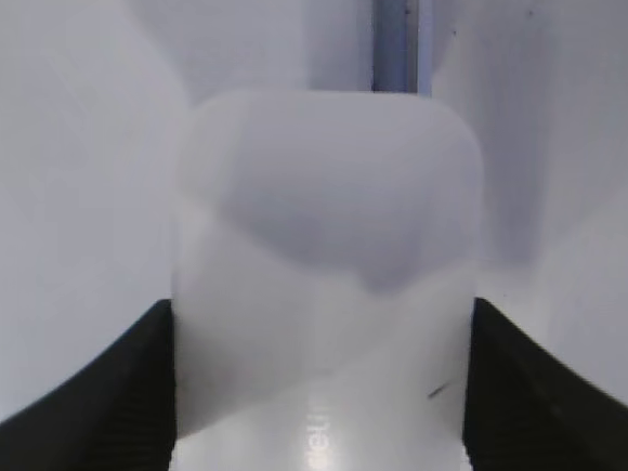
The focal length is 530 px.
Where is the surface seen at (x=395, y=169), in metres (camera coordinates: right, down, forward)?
(0.017, -0.014, 0.108)

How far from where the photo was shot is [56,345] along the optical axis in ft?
0.624

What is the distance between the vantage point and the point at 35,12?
154 millimetres

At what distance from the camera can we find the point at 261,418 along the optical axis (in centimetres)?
11.6

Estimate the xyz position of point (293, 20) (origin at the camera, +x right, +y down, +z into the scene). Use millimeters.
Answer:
(-6, -66, 162)

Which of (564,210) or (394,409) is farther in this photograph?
(564,210)

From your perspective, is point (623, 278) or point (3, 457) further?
point (623, 278)

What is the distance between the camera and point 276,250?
4.34 inches

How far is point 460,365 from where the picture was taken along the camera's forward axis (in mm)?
110

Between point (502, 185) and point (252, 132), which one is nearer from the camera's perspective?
point (252, 132)

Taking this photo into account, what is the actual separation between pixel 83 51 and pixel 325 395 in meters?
0.122

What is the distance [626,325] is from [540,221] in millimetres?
63

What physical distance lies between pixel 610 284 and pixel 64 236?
0.203 m

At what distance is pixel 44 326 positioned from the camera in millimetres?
187

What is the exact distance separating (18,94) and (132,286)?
0.070m

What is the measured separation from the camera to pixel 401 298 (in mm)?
112

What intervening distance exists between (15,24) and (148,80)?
39 millimetres

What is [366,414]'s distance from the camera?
116mm

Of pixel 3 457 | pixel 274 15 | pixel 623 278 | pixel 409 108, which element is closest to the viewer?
pixel 3 457

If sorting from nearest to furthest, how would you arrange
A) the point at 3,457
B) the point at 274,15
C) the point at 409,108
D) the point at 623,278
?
1. the point at 3,457
2. the point at 409,108
3. the point at 274,15
4. the point at 623,278

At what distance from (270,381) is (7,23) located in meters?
0.128

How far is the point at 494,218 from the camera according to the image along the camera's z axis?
0.641 ft

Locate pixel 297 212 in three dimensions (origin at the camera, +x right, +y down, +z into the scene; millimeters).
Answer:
(-3, -5, 109)
